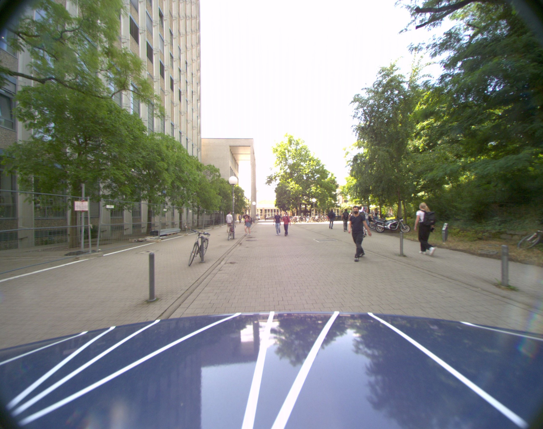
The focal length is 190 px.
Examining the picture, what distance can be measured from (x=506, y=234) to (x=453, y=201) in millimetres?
3900

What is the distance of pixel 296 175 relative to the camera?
45.7 metres

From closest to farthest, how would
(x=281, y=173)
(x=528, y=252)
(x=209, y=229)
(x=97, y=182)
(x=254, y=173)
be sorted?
(x=528, y=252) < (x=97, y=182) < (x=209, y=229) < (x=281, y=173) < (x=254, y=173)

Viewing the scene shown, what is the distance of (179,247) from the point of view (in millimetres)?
9230

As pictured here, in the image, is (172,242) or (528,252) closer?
(528,252)

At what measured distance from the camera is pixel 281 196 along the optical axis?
40.1m

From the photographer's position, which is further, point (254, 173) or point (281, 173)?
point (254, 173)

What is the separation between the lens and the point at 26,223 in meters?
10.9

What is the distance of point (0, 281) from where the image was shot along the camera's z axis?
161 inches

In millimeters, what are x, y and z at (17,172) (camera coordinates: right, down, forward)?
(-8743, -1503, 6530)

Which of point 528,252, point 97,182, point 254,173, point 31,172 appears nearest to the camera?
point 528,252

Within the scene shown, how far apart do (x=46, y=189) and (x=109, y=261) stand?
13.4 ft

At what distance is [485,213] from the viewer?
9.44 meters

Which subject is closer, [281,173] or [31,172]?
[31,172]

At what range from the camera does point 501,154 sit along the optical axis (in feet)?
27.3

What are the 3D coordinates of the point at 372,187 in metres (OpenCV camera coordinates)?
(7.26, -2.12, 13.81)

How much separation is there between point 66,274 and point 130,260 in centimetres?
171

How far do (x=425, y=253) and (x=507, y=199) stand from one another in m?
5.30

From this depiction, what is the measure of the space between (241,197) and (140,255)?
26937 millimetres

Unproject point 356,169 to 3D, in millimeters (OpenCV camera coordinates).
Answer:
(6087, -3384, 13882)

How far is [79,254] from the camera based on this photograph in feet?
24.6

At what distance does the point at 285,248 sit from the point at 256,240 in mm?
3666

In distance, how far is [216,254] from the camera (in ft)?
26.3
